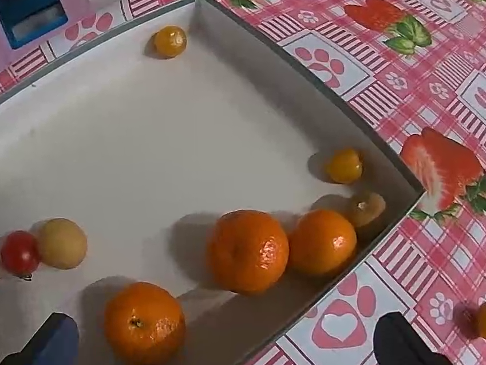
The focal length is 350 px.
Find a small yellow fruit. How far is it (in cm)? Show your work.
Position in the image: (346, 167)
Opposite edges: (344, 149), (344, 184)
Span in pixels = 184 - 149 = 35 px
Physical span ≈ 2.0 cm
Distance = focal length * physical span / span in pixels = 350 * 2.0 / 35 = 20.0 cm
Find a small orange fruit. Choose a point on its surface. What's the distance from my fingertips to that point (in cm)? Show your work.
Where the fingertips would meet: pixel (227, 313), depth ≈ 12.9 cm
Small orange fruit: pixel (248, 244), depth ≈ 15.2 cm
Forward = object depth - fingertip depth = 15.2 - 12.9 = 2.3 cm
Right of the fingertips ≈ 0.9 cm
Down from the fingertips ≈ -2.4 cm
Distance = sqrt(forward^2 + right^2 + down^2) = sqrt(2.3^2 + 0.9^2 + (-2.4)^2) = 3.4 cm
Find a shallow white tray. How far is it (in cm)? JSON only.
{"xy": [136, 146], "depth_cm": 21.3}
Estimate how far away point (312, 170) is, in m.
0.208
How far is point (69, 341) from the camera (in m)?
0.101
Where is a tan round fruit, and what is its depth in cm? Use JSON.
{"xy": [60, 239], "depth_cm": 16.4}
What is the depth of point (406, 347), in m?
0.083
